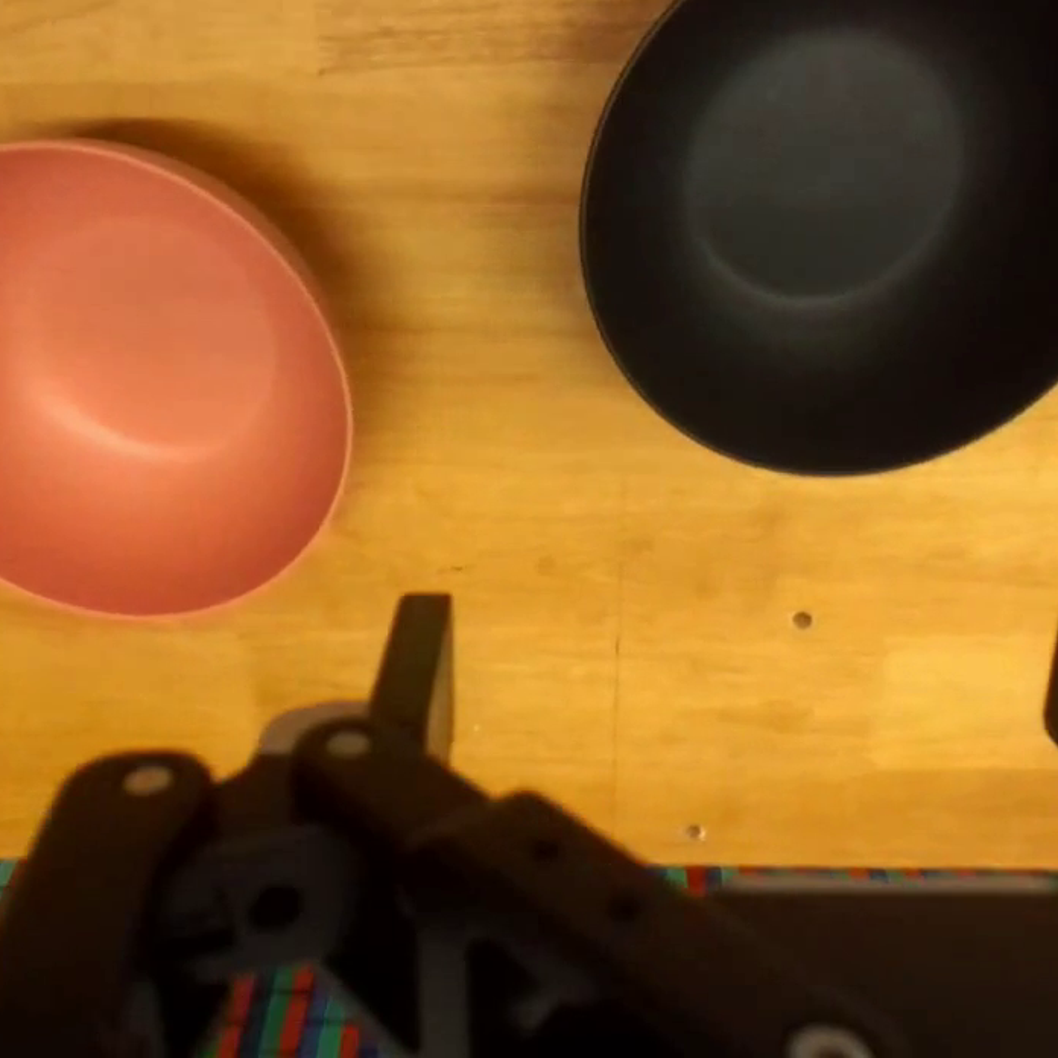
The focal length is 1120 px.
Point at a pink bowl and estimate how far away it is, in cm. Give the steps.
Position in the image: (88, 364)
Endpoints: (93, 143), (93, 610)
Span in pixels = 610 - 143 = 467 px
Real span ≈ 16.8 cm
Distance = focal length * real span / span in pixels = 1120 * 16.8 / 467 = 40.3 cm
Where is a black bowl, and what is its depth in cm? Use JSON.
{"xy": [873, 171], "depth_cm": 38.3}
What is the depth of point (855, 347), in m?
0.40
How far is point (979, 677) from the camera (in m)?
0.50
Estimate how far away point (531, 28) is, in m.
0.37
